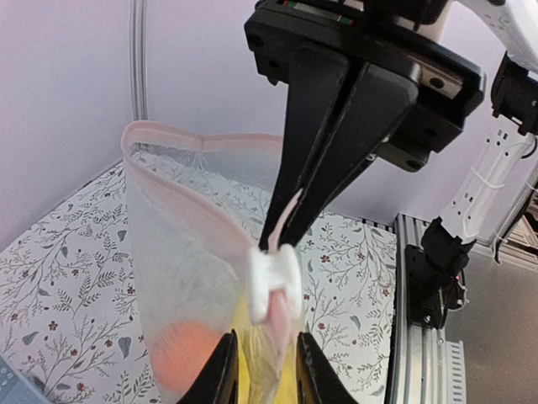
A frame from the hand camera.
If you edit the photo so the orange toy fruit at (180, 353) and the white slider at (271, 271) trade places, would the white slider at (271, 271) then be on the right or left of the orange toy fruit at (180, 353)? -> left
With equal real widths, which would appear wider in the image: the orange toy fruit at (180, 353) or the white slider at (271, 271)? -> the white slider
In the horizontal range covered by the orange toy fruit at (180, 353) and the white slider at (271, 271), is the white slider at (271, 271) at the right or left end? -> right
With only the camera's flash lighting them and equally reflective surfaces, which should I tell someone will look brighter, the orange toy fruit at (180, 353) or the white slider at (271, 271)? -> the white slider
